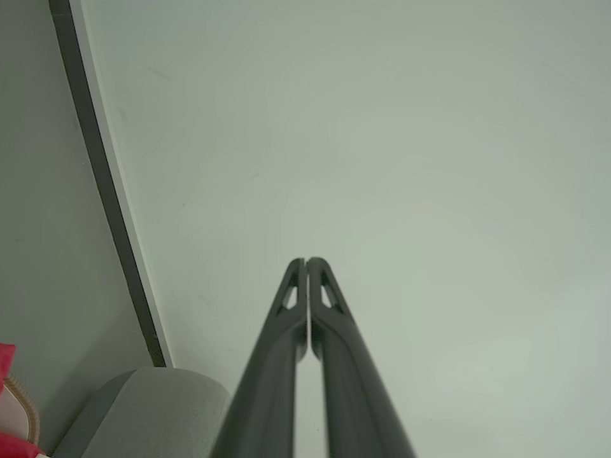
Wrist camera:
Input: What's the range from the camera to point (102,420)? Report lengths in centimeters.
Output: 58.1 centimeters, roughly.
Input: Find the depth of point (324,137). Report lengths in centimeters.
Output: I'd say 66.8 centimeters.
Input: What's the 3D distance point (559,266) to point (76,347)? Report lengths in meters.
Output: I get 1.181 meters.
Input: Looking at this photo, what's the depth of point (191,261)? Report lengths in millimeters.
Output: Approximately 811 millimeters.
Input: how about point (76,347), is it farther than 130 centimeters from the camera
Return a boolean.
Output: False
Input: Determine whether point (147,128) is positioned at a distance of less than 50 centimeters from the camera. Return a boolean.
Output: False
